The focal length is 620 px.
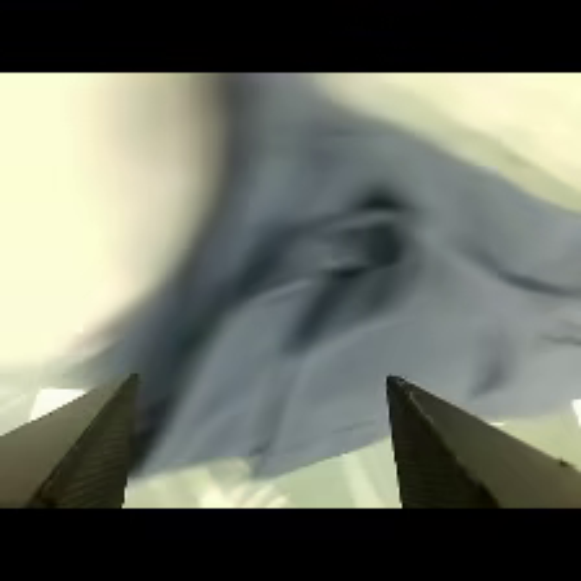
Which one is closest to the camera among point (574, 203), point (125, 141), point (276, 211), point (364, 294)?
point (125, 141)

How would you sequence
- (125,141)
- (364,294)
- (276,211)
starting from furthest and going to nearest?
(364,294), (276,211), (125,141)

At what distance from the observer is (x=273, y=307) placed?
0.29 metres

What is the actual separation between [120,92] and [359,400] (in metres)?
0.23

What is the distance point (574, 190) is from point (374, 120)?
19.4 cm

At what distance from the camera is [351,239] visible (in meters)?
0.30

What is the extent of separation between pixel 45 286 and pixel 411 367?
23.9cm

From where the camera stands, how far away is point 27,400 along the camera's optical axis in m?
0.24

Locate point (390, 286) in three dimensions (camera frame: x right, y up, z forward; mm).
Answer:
(64, 8, 333)

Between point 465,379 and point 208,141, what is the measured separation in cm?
28.3

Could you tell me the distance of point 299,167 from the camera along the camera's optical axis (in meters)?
0.26

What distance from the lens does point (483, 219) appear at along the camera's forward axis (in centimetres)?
35.4

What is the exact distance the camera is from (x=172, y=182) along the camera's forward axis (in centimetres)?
22.8

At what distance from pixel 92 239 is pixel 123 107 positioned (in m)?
0.05

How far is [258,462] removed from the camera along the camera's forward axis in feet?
1.13

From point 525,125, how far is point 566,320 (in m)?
0.20

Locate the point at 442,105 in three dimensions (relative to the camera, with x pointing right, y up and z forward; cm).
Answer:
(8.0, 9.1, 28.9)

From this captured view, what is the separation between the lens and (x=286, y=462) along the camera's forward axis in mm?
359

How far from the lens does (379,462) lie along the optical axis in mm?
422

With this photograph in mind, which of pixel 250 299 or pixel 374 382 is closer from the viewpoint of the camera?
pixel 250 299

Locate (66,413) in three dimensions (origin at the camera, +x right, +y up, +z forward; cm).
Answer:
(-3.1, -1.7, 9.4)

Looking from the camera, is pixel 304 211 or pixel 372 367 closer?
pixel 304 211
